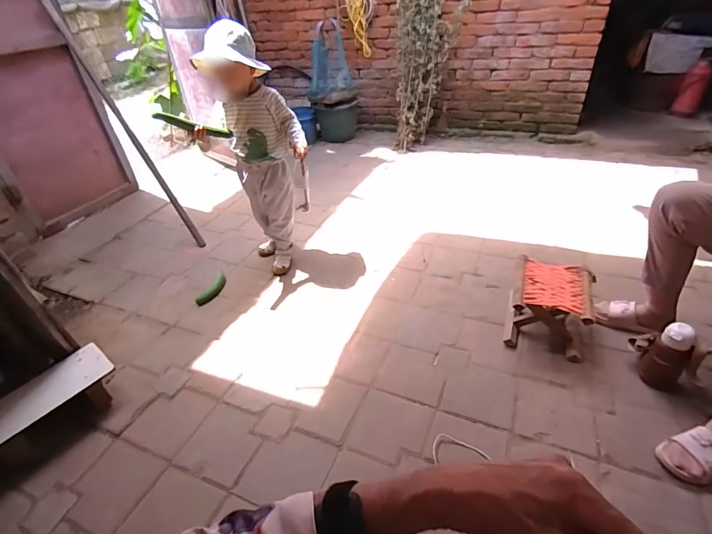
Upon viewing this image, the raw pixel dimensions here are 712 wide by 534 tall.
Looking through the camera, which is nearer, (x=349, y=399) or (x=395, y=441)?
(x=395, y=441)

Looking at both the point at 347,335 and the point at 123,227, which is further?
the point at 123,227

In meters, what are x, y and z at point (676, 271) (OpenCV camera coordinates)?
(0.962, 0.013, 1.167)

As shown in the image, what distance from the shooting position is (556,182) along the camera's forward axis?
8.104 ft

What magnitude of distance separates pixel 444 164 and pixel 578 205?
911 mm

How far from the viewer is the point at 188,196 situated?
95.21 inches

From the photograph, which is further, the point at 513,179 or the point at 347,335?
the point at 513,179

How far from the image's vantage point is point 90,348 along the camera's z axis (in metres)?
1.237

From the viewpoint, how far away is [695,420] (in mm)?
1076

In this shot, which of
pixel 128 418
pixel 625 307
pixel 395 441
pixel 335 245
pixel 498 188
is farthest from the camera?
pixel 498 188

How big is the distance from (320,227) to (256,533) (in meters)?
1.815

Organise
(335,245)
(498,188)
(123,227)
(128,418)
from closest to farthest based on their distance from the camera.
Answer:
(128,418)
(335,245)
(123,227)
(498,188)

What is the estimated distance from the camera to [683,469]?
949 millimetres

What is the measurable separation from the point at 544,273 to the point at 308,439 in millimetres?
979

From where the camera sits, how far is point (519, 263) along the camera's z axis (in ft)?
4.478

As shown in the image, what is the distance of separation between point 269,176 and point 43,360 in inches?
39.44

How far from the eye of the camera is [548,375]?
1224 mm

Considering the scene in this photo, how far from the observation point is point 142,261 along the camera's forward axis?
197.9 centimetres

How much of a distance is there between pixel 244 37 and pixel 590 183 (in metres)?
2.119

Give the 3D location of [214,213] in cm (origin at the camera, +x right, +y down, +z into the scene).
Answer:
(-82.2, -31.4, 226.4)

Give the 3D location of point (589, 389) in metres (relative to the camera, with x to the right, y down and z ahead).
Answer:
(0.715, 0.375, 1.190)

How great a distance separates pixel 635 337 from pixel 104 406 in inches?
66.31

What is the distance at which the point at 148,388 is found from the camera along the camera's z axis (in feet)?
4.161
